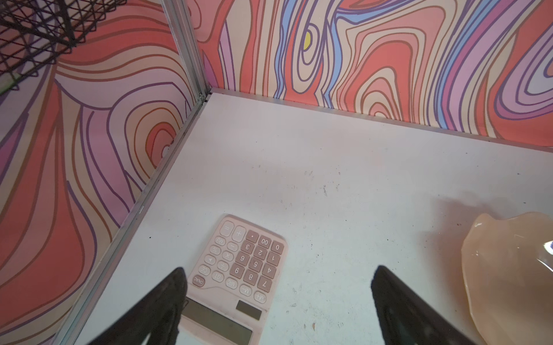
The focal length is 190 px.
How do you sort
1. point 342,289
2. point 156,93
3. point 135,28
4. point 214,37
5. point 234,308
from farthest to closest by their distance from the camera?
point 214,37 > point 156,93 > point 135,28 > point 342,289 > point 234,308

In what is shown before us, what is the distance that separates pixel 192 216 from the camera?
1.108 ft

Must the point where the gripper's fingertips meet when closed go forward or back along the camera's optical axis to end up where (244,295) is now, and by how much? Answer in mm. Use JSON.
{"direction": "forward", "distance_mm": 167}

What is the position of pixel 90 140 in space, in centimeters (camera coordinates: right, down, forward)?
(-28.2, -4.1, 28.9)

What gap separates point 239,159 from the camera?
403 mm

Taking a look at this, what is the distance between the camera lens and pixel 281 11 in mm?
383

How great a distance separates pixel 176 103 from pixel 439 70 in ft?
1.941

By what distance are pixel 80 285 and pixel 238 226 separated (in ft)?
0.885

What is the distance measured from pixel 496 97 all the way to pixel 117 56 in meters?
0.746

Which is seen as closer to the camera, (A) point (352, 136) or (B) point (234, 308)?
(B) point (234, 308)

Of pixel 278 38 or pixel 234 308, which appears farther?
pixel 278 38

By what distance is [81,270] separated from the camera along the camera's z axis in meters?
0.309

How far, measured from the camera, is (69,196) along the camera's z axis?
0.276 m

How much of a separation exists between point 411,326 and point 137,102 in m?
0.455

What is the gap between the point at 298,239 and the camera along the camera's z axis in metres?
0.326

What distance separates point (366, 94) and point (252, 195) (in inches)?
14.25

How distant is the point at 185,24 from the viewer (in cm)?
41.6

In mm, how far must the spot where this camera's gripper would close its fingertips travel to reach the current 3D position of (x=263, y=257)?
212

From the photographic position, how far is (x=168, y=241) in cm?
31.5

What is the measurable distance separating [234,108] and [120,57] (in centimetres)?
22.4

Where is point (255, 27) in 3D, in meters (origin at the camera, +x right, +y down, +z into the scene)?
(-0.048, -0.285, 0.414)

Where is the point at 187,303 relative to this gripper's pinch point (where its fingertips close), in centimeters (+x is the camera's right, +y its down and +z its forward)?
(-11.5, 10.9, 15.2)

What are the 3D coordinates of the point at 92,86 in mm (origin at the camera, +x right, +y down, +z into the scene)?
(-268, -112, 278)

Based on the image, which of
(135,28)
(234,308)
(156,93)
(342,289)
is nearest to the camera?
(234,308)

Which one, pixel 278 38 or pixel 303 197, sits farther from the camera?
pixel 278 38

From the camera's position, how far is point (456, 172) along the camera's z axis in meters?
0.412

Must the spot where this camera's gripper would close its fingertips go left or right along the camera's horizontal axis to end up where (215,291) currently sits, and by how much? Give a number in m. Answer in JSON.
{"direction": "left", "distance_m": 0.083}
